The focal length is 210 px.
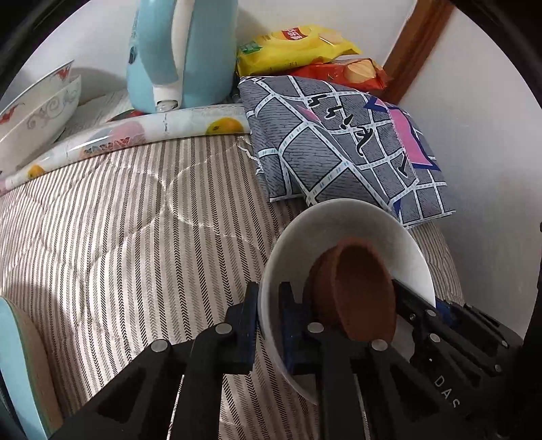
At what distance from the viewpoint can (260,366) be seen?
0.394 feet

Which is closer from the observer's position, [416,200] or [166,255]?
[166,255]

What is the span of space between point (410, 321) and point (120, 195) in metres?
0.24

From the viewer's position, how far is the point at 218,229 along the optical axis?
0.16m

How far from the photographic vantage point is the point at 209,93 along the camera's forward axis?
0.634 ft

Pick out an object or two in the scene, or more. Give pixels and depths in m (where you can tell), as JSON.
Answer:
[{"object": "white bowl", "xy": [342, 227], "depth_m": 0.130}, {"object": "fruit-print mat", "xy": [136, 132], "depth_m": 0.156}, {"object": "folded grey checked cloth", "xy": [342, 142]}, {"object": "small brown dish", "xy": [359, 291], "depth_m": 0.126}, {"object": "light blue kettle", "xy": [180, 54]}]

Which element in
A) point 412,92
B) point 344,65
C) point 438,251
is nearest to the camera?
point 344,65

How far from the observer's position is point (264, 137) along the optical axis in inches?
6.44

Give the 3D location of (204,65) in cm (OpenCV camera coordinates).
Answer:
(-6.7, -18.1, 15.9)

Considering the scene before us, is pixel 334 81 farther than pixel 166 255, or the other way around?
pixel 334 81

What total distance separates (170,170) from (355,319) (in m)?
0.19

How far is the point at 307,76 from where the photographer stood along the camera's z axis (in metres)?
0.22

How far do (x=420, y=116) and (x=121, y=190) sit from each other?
539mm

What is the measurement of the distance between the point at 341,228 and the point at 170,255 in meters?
0.12

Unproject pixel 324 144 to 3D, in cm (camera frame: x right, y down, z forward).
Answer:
(4.1, -6.5, 13.4)

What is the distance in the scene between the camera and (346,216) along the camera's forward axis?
0.12m

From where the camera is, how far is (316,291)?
106 mm

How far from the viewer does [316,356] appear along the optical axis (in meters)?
0.07
